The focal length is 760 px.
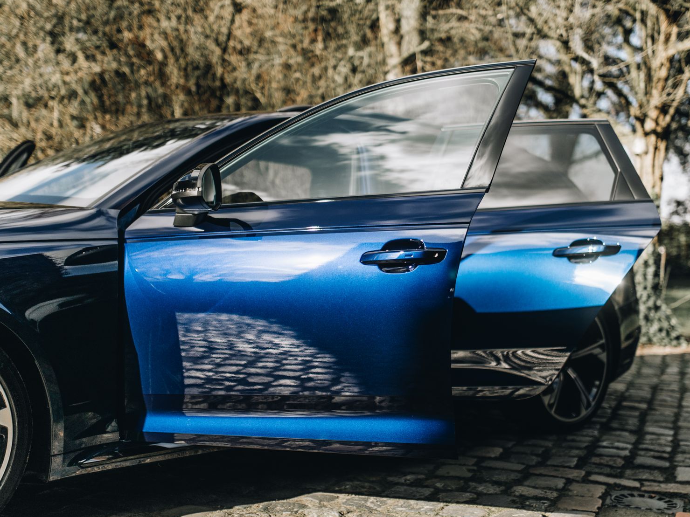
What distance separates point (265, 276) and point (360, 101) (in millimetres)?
906

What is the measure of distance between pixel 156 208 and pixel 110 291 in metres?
0.40

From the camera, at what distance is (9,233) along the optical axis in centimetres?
282

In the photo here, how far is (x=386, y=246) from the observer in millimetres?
2923

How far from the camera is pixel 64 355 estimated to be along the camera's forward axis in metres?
2.84

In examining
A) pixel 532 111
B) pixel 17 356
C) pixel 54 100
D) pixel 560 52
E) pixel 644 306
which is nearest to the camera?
pixel 17 356

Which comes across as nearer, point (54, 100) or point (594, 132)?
point (594, 132)

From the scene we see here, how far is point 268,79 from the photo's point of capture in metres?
9.06

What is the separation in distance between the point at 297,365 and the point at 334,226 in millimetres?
561

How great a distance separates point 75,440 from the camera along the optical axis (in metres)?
2.87

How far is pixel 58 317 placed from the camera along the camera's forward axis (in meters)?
2.81

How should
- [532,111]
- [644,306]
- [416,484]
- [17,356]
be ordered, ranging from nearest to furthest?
[17,356]
[416,484]
[644,306]
[532,111]

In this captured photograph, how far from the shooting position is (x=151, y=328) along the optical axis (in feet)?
9.70

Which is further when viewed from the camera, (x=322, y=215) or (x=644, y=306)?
(x=644, y=306)

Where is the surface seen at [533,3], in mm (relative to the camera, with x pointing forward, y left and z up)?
(10336, -2563, 3467)

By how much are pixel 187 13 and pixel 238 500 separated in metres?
6.34

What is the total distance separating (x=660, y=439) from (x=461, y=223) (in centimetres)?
254

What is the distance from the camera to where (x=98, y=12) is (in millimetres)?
7789

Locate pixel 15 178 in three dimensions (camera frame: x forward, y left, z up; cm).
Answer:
(399, 170, 41)

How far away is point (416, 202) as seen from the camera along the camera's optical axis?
3.03 metres

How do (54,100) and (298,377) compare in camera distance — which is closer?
(298,377)

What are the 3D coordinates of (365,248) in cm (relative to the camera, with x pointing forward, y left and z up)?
(293, -8, 4)

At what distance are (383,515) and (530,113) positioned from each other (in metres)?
14.2
